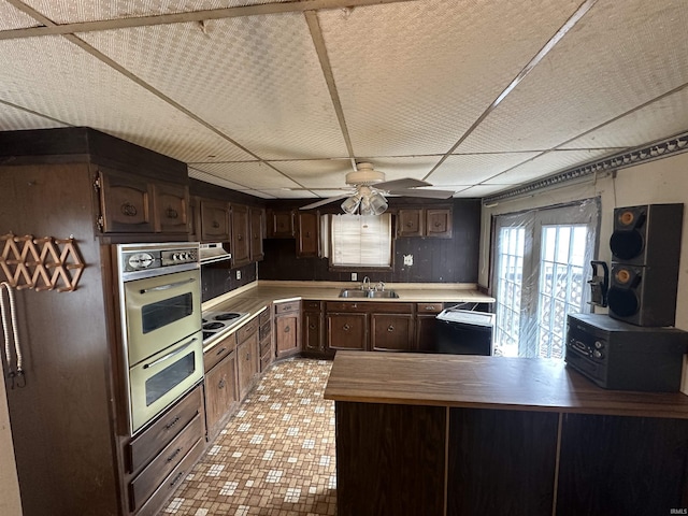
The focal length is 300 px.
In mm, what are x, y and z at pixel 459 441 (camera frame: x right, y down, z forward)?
(588, 932, 1521)

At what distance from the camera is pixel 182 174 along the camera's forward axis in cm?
199

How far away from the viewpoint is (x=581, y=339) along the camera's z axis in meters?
1.71

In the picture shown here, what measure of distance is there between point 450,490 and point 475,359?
741mm

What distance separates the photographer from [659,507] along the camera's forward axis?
4.73 ft

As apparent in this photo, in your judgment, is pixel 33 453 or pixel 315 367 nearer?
pixel 33 453

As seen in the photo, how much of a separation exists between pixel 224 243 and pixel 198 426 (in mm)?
1695

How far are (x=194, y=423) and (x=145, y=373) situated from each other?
2.41ft

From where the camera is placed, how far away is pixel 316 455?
7.64 ft

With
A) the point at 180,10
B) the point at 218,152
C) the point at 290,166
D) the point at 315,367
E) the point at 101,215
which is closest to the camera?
the point at 180,10

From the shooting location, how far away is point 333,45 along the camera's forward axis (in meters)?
0.76

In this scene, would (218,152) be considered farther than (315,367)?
No

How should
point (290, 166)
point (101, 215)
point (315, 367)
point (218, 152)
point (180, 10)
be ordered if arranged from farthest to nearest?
point (315, 367) → point (290, 166) → point (218, 152) → point (101, 215) → point (180, 10)

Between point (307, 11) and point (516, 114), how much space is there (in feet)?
3.15

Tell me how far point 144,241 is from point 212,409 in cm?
150

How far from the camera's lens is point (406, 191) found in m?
2.27

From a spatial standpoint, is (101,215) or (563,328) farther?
(563,328)

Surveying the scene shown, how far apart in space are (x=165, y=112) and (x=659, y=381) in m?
2.60

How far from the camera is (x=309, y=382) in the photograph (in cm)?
346

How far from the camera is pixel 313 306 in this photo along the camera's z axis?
400cm

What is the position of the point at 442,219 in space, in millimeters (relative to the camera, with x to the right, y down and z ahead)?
(1353, -525, 4113)

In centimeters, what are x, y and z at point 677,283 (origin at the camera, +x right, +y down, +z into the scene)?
(165, 12, 147)

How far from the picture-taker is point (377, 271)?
4410 mm
